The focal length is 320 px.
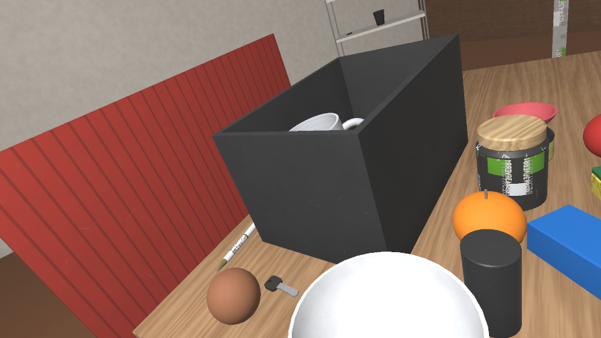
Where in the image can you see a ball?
[233, 296]

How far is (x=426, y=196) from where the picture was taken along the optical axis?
0.380m

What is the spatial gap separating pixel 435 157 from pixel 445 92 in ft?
0.284

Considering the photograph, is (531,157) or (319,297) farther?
(531,157)

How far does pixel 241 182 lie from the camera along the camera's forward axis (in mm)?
399

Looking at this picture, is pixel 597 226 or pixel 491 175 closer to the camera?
pixel 597 226

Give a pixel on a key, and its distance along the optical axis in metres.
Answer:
(278, 284), 0.369 metres

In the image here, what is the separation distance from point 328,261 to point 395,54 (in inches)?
13.08

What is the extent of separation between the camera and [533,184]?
1.083ft

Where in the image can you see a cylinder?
[494, 278]

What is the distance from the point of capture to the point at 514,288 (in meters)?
0.225

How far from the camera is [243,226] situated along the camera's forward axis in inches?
19.90

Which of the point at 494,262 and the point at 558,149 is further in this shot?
the point at 558,149

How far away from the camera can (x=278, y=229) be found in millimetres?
410

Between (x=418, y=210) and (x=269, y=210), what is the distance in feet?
0.578

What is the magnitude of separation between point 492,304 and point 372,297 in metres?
0.102

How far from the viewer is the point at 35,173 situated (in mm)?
560

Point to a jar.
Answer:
(514,158)

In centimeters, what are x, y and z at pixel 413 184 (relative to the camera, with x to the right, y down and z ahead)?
(12.3, 1.7, 34.6)

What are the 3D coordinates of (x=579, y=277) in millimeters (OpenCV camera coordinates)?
(229, 89, 261)

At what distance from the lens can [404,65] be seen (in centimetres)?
49.6
